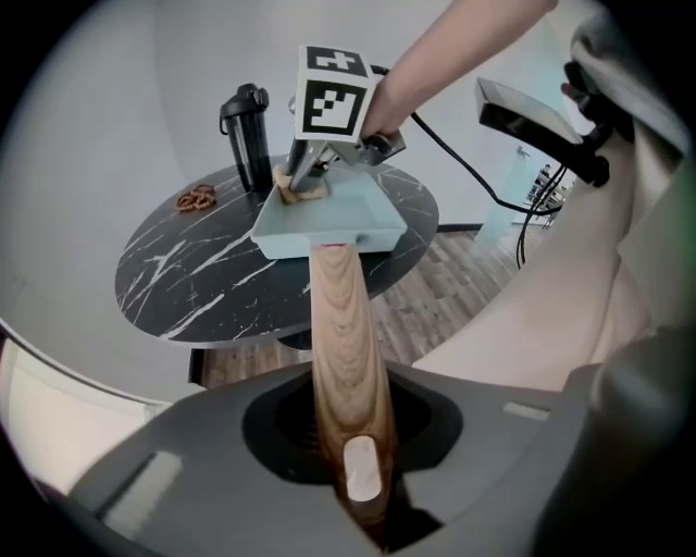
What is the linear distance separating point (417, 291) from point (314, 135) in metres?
1.060

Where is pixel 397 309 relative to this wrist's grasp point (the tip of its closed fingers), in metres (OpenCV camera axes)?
(0.286, 0.136, 0.836)

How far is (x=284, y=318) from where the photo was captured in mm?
135

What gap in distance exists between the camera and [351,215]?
23.9 centimetres

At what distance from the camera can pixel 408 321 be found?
35.40 inches

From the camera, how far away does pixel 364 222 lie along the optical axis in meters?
0.229

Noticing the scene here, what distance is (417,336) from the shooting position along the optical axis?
84.3 centimetres

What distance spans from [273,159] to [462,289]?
1377 millimetres

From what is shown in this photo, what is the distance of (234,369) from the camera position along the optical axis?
0.705 metres

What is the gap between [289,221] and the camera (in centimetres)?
22.4

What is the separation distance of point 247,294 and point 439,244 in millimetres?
1599

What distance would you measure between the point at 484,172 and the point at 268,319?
189.5cm

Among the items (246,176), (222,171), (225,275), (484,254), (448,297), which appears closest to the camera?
(225,275)

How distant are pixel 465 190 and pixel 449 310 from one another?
1.128 metres

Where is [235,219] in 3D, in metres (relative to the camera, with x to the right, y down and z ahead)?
(-0.190, -0.099, 0.236)

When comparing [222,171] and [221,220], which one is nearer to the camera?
[221,220]

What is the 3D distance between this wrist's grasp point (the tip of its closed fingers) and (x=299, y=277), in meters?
0.096

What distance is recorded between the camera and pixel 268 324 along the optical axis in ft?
0.428

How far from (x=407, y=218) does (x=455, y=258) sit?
133.0 cm

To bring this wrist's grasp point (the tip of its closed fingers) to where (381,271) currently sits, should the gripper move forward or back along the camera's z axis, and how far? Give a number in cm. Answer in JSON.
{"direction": "forward", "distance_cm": 6.5}

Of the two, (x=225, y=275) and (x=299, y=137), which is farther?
(x=225, y=275)

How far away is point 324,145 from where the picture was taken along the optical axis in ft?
0.506

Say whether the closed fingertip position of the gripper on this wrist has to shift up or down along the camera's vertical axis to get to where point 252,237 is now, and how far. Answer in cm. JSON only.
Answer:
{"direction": "up", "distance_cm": 9.2}

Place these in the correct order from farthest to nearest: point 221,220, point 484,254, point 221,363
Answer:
1. point 484,254
2. point 221,363
3. point 221,220

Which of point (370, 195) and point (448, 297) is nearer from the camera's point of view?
point (370, 195)

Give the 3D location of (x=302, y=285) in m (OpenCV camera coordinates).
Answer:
(-0.045, 0.008, 0.159)

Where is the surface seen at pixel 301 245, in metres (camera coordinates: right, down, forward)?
(-0.046, -0.033, 0.159)
